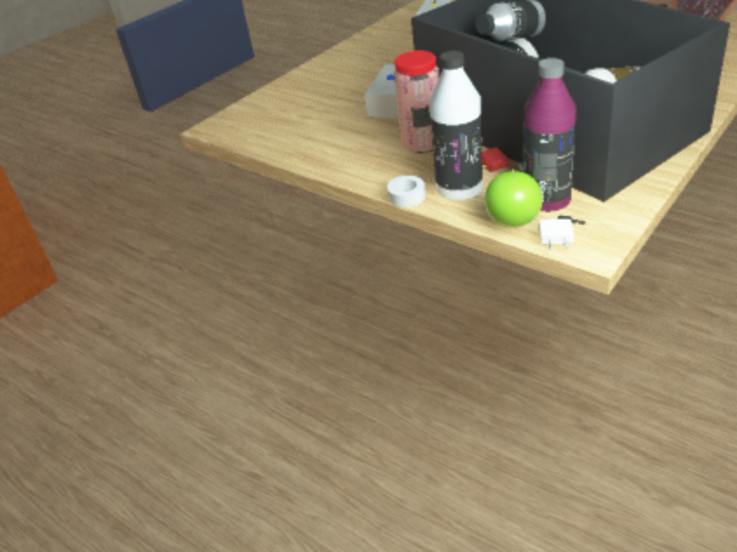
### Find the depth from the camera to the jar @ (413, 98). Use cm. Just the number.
106.5

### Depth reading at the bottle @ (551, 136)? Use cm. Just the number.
89.8

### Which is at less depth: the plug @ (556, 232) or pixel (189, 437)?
plug @ (556, 232)

